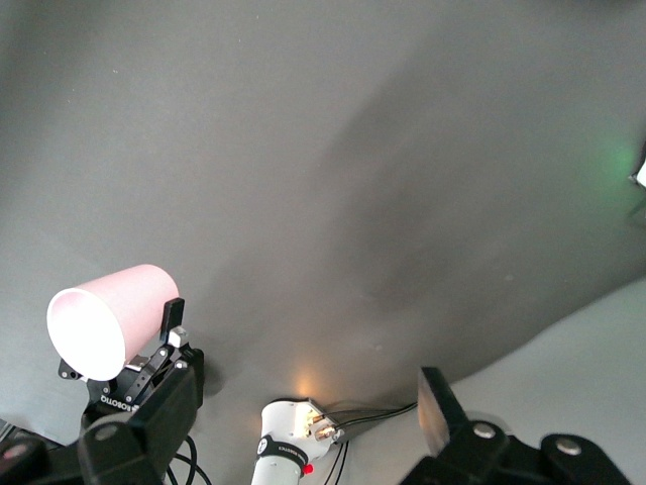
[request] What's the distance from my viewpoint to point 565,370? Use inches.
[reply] 29.9 inches
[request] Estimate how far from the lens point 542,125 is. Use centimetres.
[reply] 61.8 centimetres
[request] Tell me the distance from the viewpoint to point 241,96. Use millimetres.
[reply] 624 millimetres
